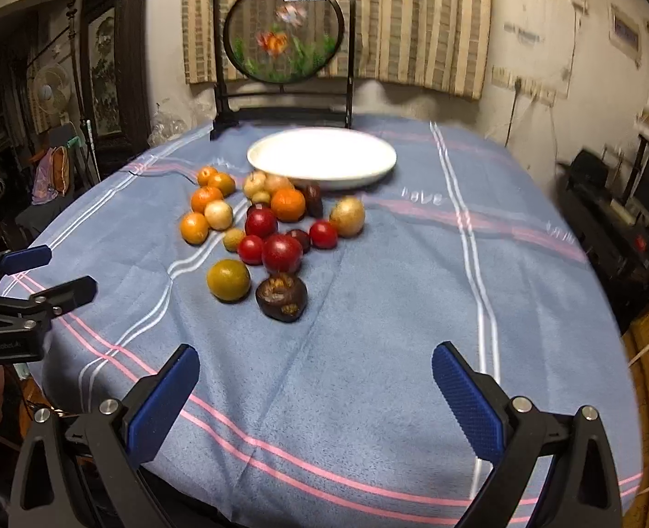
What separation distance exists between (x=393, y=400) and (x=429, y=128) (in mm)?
716

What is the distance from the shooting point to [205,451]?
139mm

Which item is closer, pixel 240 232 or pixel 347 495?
pixel 347 495

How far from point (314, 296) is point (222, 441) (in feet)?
0.499

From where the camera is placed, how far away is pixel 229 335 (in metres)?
0.222

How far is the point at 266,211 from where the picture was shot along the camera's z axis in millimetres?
313

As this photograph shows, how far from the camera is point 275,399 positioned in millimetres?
176

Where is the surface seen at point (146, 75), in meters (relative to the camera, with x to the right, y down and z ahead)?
(-1.106, -1.190, 1.219)

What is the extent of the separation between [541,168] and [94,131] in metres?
2.705

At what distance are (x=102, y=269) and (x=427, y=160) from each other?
576 mm

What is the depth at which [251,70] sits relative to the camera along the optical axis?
0.576 m

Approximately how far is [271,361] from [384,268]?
151 mm

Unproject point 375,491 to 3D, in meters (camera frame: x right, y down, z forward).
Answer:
(0.032, 0.139, 0.130)

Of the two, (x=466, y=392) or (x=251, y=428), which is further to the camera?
(x=251, y=428)

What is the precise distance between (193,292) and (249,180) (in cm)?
20.7

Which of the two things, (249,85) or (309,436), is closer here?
(309,436)

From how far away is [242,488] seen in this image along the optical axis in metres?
0.126

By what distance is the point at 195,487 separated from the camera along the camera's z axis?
0.124 meters

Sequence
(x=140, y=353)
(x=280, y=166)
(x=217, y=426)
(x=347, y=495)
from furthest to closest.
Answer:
(x=280, y=166) → (x=140, y=353) → (x=217, y=426) → (x=347, y=495)

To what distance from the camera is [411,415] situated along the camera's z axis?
17.1 centimetres

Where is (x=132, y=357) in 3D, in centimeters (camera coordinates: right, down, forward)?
(-15.5, 7.6, 18.2)

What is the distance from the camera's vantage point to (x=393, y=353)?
0.697 feet

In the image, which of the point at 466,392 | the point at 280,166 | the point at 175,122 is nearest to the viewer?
the point at 466,392
